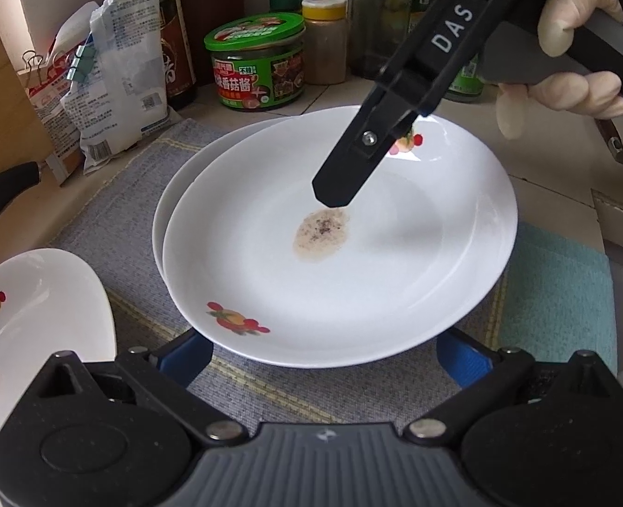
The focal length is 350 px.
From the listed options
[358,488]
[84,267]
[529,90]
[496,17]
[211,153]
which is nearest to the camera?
[358,488]

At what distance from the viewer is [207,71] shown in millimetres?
348

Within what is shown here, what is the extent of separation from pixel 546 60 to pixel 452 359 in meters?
0.14

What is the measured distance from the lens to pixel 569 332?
0.16 metres

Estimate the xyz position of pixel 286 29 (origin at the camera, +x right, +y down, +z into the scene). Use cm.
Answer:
(-2.5, -20.2, 26.6)

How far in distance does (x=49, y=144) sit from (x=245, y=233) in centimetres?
20.4

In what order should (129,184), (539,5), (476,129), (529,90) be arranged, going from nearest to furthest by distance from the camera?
(539,5), (529,90), (129,184), (476,129)

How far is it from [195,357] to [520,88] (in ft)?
0.61

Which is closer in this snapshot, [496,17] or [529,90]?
[496,17]

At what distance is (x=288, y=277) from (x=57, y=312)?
0.15m

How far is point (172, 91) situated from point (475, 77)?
1.052 feet

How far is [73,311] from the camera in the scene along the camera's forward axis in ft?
0.56

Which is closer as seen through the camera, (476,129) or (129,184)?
(129,184)

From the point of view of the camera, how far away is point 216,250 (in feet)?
0.56

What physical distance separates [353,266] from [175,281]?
0.278ft

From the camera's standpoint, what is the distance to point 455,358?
111 millimetres

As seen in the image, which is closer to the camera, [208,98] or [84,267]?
[84,267]

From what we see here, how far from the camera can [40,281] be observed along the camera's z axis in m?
0.18

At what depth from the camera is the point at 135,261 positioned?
0.21 m

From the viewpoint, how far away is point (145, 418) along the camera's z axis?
0.198 ft

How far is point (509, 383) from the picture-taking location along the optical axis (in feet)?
0.23

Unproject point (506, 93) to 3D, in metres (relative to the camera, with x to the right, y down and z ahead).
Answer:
(0.094, -0.078, 0.136)

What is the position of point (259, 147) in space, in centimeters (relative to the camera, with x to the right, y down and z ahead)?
(-3.4, -6.6, 21.0)
